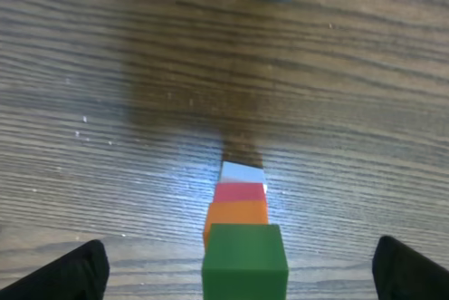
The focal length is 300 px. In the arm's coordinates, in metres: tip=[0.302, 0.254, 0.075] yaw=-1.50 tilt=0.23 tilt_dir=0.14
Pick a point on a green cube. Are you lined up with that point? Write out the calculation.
Green cube: at (244, 268)
Spot straight below the gripper: (233, 257)
Error right in the image ~ 0.004 m
Error up in the image ~ 0.003 m
Image right, in the arm's axes = (cos(yaw), sin(yaw)) = (cos(-1.50), sin(-1.50)) = (0.071, -0.997)
Image up, in the arm's axes = (-sin(yaw), cos(yaw)) = (0.997, 0.071)
Move = error right * image right + error up * image up = 0.004 * (0.071, -0.997) + 0.003 * (0.997, 0.071) = (0.003, -0.004) m
Target = tip + move = (0.302, 0.254) + (0.003, -0.004) = (0.305, 0.250) m
Distance to move = sqrt(0.003**2 + (-0.004)**2) = 0.005 m
Lined up (within 0.02 m)? 0.005 < 0.02, so yes
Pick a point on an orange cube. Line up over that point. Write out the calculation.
Orange cube: at (246, 212)
Spot straight below the gripper: (233, 257)
Error right in the image ~ 0.005 m
Error up in the image ~ 0.004 m
Image right, in the arm's axes = (cos(yaw), sin(yaw)) = (cos(-1.50), sin(-1.50)) = (0.071, -0.997)
Image up, in the arm's axes = (-sin(yaw), cos(yaw)) = (0.997, 0.071)
Move = error right * image right + error up * image up = 0.005 * (0.071, -0.997) + 0.004 * (0.997, 0.071) = (0.004, -0.005) m
Target = tip + move = (0.302, 0.254) + (0.004, -0.005) = (0.306, 0.249) m
Distance to move = sqrt(0.004**2 + (-0.005)**2) = 0.006 m
Lined up already (within 0.02 m)? 0.006 < 0.02, so yes
